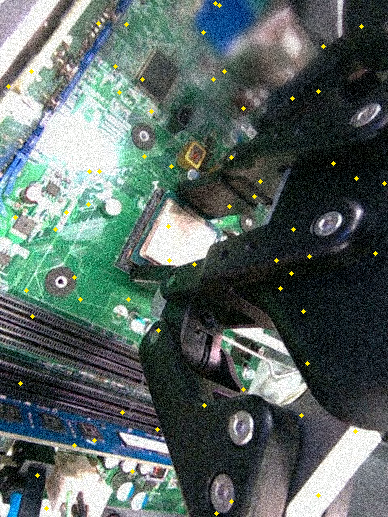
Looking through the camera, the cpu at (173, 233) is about 152 mm away.
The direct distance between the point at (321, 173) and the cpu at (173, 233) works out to 83 mm.
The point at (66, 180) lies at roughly 131 mm from the camera.
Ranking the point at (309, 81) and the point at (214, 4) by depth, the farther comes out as the point at (214, 4).
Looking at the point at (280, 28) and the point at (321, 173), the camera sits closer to the point at (321, 173).
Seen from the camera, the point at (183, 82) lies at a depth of 159 mm.
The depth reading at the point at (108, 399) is 137 mm.
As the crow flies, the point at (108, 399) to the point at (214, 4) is 190 mm.
